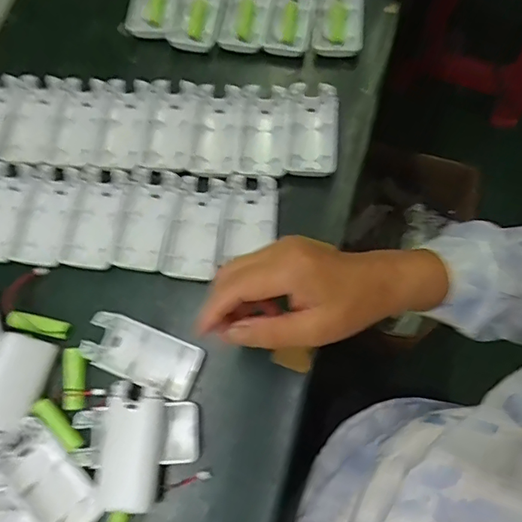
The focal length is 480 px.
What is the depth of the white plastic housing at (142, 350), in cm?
40.3
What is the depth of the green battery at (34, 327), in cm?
41.3
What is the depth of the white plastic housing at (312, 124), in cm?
46.2
